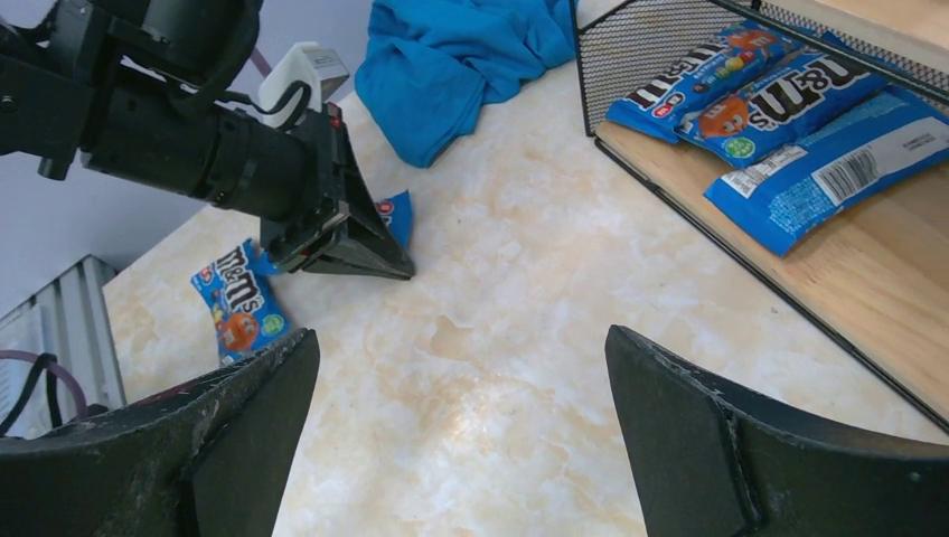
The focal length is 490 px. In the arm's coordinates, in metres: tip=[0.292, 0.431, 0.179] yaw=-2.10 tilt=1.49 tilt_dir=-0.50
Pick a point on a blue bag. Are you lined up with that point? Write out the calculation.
Blue bag: pixel (884, 140)
Going straight down, the gripper lands at: (550, 463)
Offset right in the picture ~ 0.210 m
Offset up in the picture ~ 0.145 m
Picture right, in the arm's axes = (cos(yaw), sin(yaw)) = (cos(-2.10), sin(-2.10)) = (-0.505, -0.863)
Picture up, in the arm's axes = (-sin(yaw), cos(yaw)) = (0.863, -0.505)
Move = offset right * picture right + offset up * picture up = 0.210 * (-0.505, -0.863) + 0.145 * (0.863, -0.505) = (0.019, -0.254) m
New position = tip + move = (0.292, 0.431) + (0.019, -0.254) = (0.311, 0.177) m
Distance to move = sqrt(0.019**2 + (-0.254)**2) = 0.255 m
Lined up (within 0.02 m)? 0.255 >= 0.02, so no
